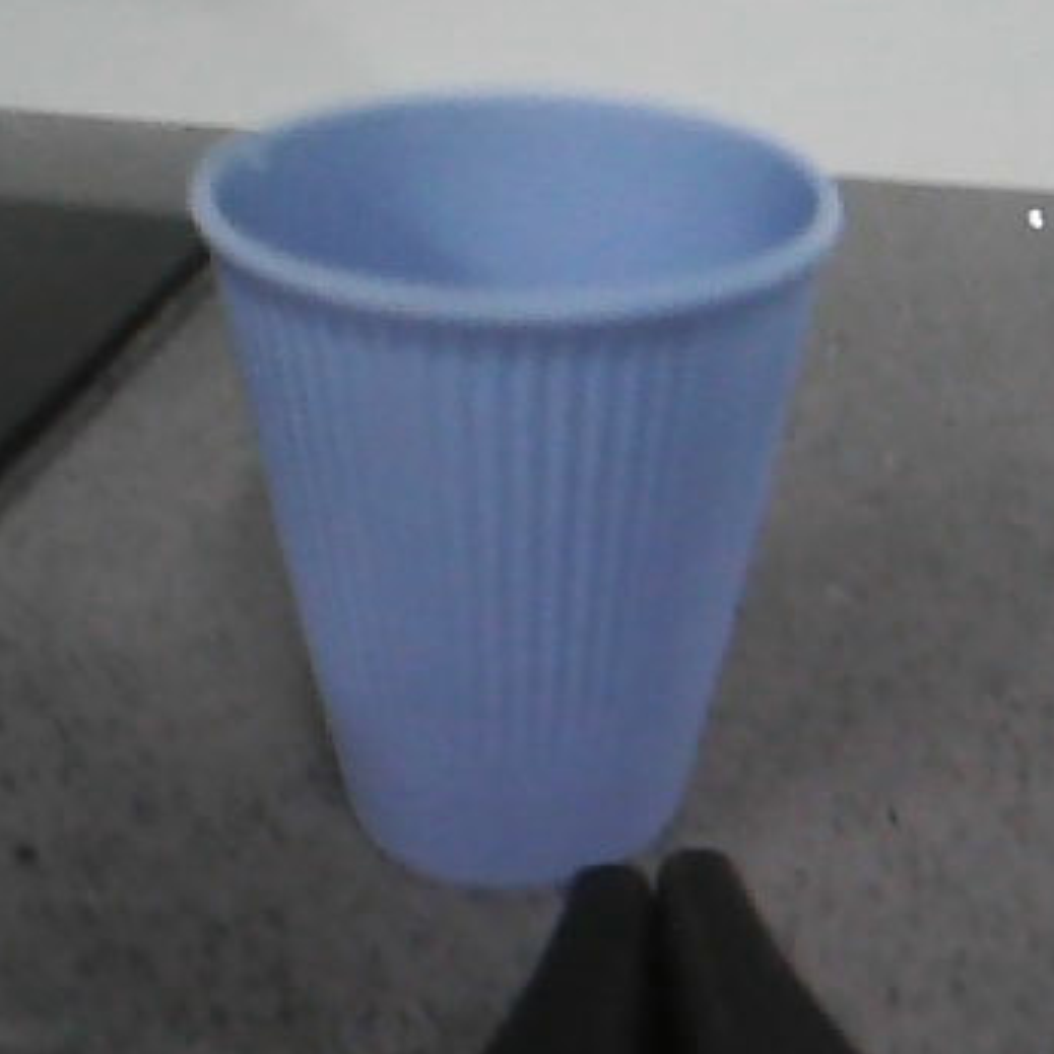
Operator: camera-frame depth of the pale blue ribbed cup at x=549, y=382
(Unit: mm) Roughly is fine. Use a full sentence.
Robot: Seen from the camera, the pale blue ribbed cup at x=549, y=382 lies at a depth of 167 mm.
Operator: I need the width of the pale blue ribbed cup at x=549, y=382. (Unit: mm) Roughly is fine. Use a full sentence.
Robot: Measured across, the pale blue ribbed cup at x=549, y=382 comes to 69 mm.
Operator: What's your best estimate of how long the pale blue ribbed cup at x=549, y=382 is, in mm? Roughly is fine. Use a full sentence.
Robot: Lengthwise, the pale blue ribbed cup at x=549, y=382 comes in at around 115 mm.
